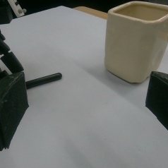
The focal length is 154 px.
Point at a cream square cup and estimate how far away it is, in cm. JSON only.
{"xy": [139, 39], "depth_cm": 20.8}
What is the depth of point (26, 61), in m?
0.336
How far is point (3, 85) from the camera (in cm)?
7.8
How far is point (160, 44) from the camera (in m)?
0.225
